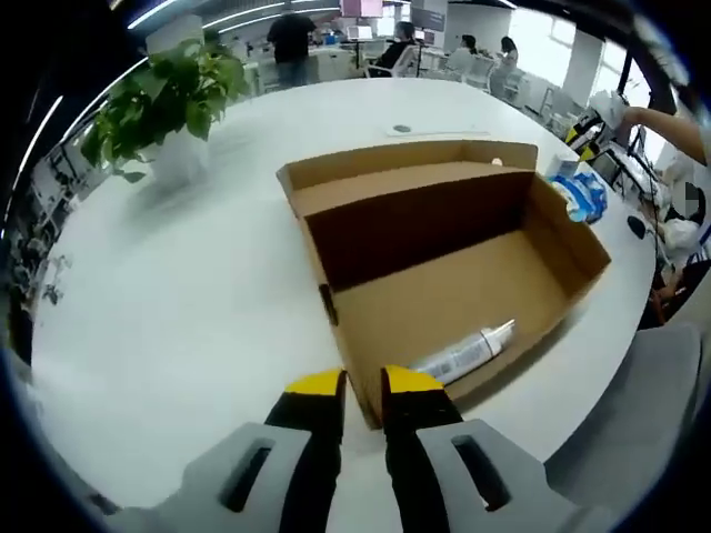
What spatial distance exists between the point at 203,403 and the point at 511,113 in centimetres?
112.8

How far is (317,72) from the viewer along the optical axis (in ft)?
6.805

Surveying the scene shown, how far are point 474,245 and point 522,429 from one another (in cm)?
22.1

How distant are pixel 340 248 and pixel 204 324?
0.575 ft

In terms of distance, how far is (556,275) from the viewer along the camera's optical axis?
0.237m

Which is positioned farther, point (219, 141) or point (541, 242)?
point (219, 141)

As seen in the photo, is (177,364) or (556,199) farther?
(556,199)

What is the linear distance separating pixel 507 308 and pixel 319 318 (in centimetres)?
19.9

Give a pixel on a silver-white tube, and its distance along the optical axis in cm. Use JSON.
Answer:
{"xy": [461, 355], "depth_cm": 17.0}

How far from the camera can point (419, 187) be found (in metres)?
0.193

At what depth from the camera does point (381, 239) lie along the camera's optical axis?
0.221 meters

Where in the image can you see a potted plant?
[167, 100]

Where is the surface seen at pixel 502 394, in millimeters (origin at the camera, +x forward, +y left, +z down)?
(172, -133, 126)

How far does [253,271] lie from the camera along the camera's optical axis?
0.816 feet

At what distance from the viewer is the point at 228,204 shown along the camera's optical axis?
31.6 centimetres

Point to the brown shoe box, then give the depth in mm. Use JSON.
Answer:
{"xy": [444, 279], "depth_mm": 241}

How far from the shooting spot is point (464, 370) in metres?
0.163

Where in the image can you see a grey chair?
[622, 422]

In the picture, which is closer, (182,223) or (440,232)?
(440,232)

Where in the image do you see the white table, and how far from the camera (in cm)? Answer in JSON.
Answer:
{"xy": [189, 311], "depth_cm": 21.8}

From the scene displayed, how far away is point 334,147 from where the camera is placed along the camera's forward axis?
39.8 cm

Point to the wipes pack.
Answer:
[583, 194]

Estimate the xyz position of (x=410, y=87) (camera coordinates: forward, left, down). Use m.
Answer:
(0.697, -0.176, -0.677)
